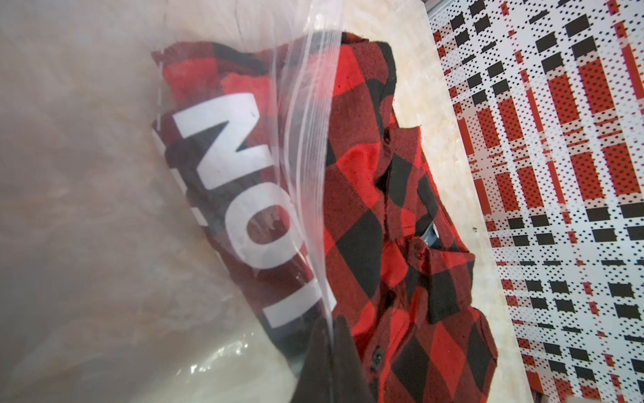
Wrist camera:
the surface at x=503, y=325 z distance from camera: 35.4cm
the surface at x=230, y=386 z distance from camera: 11.7cm
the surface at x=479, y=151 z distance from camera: 44.4cm
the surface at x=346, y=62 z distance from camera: 15.1cm
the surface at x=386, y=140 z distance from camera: 19.4cm
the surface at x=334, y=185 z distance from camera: 13.8cm
